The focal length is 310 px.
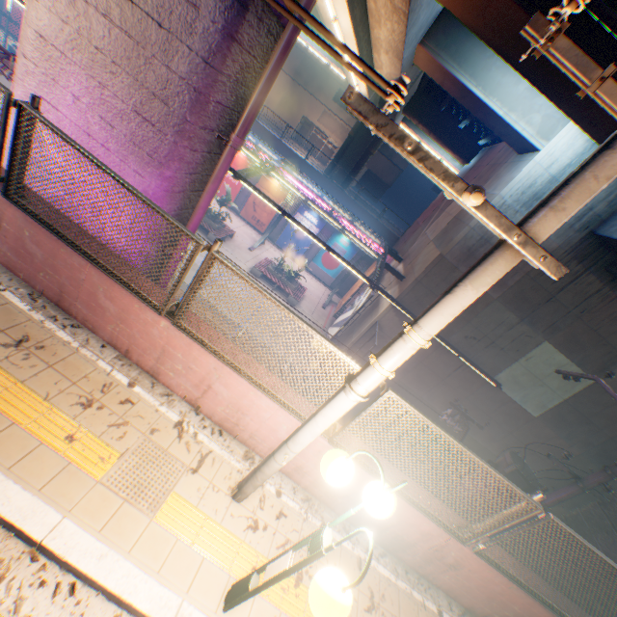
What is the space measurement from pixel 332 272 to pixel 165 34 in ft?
76.5

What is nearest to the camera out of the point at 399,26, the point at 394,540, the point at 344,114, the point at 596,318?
the point at 394,540

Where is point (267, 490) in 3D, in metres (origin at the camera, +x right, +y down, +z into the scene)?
(-0.56, 2.51, 4.25)

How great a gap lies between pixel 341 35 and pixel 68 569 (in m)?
14.0

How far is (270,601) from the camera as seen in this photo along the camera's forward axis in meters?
3.36

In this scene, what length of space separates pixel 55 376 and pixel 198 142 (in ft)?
12.8

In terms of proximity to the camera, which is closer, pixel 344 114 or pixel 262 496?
pixel 262 496

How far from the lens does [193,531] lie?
339 centimetres

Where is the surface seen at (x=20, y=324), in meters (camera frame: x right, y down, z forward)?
(-3.62, 0.20, 3.88)

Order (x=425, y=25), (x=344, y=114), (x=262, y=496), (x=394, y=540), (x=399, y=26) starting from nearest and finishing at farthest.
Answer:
(x=262, y=496), (x=394, y=540), (x=399, y=26), (x=425, y=25), (x=344, y=114)

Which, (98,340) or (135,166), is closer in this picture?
(98,340)

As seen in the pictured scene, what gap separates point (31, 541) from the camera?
272 centimetres

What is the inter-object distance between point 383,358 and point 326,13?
11.8 m

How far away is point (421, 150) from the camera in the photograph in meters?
1.94

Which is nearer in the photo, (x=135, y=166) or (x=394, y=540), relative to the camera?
(x=394, y=540)

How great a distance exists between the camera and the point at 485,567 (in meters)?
4.32

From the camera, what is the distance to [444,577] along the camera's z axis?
181 inches

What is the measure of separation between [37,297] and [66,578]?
334 centimetres

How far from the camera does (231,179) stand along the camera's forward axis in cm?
2611

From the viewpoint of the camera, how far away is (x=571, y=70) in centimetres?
187

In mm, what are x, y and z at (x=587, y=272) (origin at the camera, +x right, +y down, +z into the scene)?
(11224, -1454, 12406)

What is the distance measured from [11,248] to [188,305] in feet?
8.59

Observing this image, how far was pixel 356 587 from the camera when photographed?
402 cm
